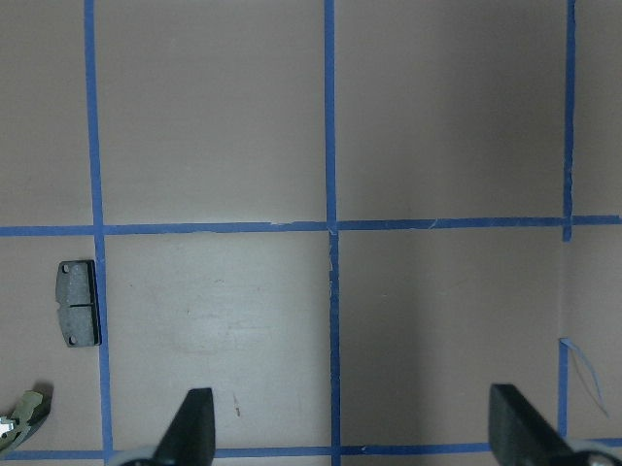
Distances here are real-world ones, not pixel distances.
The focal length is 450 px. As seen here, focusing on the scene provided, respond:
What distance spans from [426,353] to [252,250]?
212 millimetres

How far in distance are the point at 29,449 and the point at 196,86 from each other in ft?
1.38

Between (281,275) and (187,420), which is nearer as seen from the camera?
(187,420)

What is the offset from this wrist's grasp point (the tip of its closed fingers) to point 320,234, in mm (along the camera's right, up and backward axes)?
(-6, 58, -305)

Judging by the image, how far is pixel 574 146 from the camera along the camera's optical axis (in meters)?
0.46

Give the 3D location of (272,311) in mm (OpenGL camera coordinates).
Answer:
(-43, -80, -470)

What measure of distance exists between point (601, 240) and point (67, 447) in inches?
23.68

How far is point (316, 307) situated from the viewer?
18.48 inches

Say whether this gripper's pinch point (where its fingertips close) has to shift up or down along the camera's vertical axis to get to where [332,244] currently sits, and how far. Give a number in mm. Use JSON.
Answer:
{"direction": "up", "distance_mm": 48}

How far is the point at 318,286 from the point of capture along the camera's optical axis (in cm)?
46.8

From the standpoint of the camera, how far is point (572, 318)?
0.47 m

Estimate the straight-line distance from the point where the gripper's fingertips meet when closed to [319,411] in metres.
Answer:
0.34

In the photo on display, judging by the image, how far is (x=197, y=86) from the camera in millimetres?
455

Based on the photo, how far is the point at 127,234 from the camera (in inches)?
18.26

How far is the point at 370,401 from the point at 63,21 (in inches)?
19.67

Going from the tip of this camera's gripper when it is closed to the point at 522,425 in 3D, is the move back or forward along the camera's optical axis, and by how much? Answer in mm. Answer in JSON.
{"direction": "back", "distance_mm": 40}

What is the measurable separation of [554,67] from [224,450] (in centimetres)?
52.4

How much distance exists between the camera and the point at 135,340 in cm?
47.1

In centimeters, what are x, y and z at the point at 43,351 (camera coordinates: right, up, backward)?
(-28.3, -12.3, -47.0)

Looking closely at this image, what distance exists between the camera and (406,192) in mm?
463

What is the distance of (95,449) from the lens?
47.7cm

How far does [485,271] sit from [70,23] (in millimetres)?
491

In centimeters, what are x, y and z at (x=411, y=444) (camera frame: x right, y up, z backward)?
(10.4, -22.3, -47.9)

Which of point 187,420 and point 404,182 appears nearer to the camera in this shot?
point 187,420

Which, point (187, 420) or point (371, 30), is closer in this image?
point (187, 420)
